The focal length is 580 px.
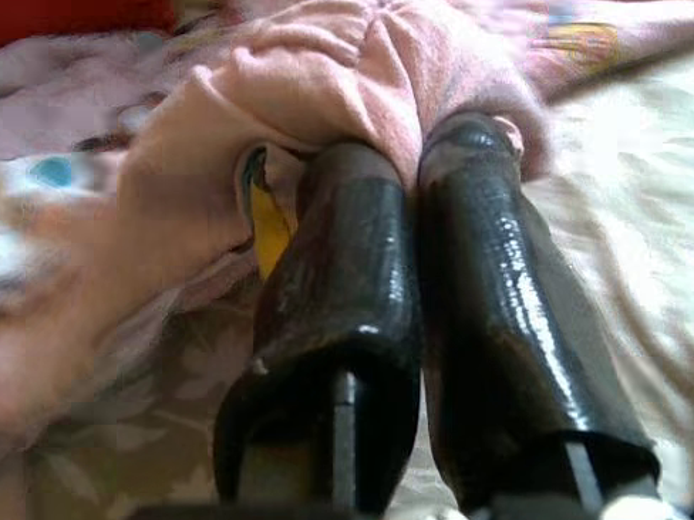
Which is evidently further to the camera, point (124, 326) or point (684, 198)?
point (684, 198)

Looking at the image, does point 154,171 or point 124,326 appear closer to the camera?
point 154,171

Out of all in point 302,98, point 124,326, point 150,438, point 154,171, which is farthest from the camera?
point 150,438

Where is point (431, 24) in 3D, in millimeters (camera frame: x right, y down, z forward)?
(15, -42, 98)

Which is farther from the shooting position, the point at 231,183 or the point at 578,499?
the point at 231,183

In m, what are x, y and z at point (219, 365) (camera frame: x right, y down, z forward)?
(-0.088, 0.073, 0.399)

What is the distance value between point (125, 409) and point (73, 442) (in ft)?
0.112

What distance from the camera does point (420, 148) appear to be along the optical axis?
8.4 centimetres

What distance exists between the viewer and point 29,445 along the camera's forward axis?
361 millimetres

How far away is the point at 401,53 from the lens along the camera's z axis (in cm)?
9.3

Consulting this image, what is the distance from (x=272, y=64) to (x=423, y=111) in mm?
27

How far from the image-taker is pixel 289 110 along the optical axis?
9.0cm

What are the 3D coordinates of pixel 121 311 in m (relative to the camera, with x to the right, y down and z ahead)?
(-0.057, 0.013, 0.147)

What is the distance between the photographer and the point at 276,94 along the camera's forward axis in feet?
0.300

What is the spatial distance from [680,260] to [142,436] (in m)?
0.400

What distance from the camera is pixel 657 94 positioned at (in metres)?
0.536

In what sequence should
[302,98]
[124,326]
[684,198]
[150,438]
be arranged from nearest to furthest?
[302,98] → [124,326] → [150,438] → [684,198]

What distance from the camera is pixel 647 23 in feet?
1.810

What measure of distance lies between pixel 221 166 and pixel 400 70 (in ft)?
0.126

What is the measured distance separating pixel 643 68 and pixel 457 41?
568 mm

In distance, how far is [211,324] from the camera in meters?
0.420

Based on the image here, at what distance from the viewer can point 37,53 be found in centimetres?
57.0

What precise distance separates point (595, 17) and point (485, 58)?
54.9cm
